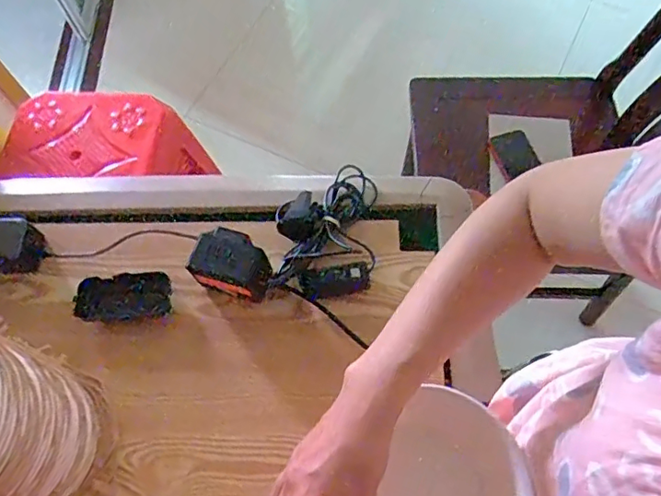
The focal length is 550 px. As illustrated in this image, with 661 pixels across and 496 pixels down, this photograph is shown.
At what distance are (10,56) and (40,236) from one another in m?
1.780

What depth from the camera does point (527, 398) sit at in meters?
0.524

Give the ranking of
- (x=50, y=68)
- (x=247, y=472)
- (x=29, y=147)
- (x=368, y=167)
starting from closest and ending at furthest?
(x=247, y=472) < (x=29, y=147) < (x=368, y=167) < (x=50, y=68)

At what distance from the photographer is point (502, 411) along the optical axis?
21.19 inches

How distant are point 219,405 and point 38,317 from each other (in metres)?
0.243

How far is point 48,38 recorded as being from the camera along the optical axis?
6.358ft

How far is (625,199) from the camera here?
314 millimetres

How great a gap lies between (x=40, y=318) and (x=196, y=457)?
25.0 centimetres

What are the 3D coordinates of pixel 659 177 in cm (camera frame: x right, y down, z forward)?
(17.6, -3.8, 29.4)

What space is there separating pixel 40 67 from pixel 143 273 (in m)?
1.828

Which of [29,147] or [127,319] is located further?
[29,147]

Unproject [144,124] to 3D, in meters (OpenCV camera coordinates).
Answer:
(-0.342, -0.227, 1.002)

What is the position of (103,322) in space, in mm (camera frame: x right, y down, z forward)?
(-263, 86, 639)

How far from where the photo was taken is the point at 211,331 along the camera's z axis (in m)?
0.638

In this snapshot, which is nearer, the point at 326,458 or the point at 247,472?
the point at 326,458

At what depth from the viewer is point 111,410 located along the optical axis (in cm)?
60.5

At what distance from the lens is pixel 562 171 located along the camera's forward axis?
1.335 ft

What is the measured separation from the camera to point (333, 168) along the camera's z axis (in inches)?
60.95

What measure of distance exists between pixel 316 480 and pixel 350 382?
0.237 feet

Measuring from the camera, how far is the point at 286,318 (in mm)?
621

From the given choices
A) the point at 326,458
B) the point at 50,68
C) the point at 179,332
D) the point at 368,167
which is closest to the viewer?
the point at 326,458

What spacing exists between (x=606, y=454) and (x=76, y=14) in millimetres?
2048

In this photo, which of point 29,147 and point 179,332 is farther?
point 29,147
